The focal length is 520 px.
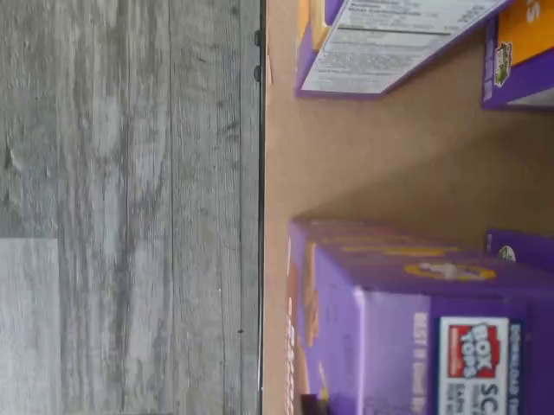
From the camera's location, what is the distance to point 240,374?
1.215 ft

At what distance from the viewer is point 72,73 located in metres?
0.350

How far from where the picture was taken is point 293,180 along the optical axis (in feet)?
0.969

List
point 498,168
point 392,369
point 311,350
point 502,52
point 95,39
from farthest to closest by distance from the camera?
1. point 95,39
2. point 498,168
3. point 502,52
4. point 311,350
5. point 392,369

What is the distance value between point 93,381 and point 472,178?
0.282m

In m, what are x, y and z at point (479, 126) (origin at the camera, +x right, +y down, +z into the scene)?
(0.109, -0.051, 0.295)

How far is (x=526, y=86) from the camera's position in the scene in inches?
9.76

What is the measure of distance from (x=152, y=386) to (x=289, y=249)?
0.541 feet

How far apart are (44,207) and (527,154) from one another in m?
0.306

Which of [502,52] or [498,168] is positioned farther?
[498,168]

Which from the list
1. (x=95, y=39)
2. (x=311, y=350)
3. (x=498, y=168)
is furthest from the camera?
(x=95, y=39)

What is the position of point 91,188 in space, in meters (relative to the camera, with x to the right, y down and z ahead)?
(-0.131, -0.019, 0.356)

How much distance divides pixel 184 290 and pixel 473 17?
27.0cm

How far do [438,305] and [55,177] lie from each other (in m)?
0.317

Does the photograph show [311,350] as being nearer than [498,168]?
Yes

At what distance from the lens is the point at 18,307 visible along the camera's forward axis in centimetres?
35.7

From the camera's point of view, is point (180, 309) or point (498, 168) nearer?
point (498, 168)

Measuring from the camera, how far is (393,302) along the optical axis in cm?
9.8

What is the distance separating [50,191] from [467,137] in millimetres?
268

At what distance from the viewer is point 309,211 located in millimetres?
297

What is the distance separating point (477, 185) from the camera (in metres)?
0.297

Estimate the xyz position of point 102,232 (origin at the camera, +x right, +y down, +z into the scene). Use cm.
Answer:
(-12.4, 1.0, 35.8)

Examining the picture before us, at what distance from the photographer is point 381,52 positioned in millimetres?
192
